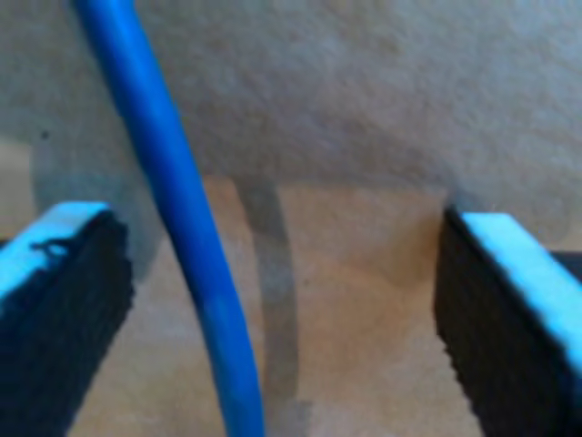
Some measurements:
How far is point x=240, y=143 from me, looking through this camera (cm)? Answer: I'd estimate 11.1 centimetres.
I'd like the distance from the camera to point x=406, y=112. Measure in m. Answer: Its depth is about 0.108 metres.
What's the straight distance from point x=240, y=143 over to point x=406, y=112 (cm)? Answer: Straight line: 3.3 centimetres.
